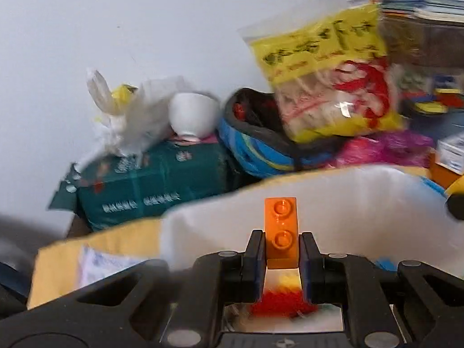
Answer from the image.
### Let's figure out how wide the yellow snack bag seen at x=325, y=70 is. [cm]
approximately 21.5 cm

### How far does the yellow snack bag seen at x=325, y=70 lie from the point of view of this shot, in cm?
approximately 56.2 cm

